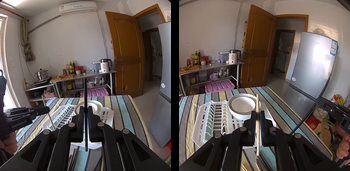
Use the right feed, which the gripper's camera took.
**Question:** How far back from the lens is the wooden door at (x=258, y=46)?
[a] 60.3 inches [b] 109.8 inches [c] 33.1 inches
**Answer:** a

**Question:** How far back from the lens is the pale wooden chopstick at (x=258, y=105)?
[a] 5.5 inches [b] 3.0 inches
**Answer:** a

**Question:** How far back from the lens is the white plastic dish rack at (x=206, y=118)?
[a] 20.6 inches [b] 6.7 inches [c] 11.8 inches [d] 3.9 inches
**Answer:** c

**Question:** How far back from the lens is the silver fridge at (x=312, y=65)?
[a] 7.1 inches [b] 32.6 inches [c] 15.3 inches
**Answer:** b

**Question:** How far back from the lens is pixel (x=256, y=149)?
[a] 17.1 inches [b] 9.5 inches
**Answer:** b

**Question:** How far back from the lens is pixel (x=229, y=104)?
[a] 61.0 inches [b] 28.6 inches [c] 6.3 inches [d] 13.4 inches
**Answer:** d

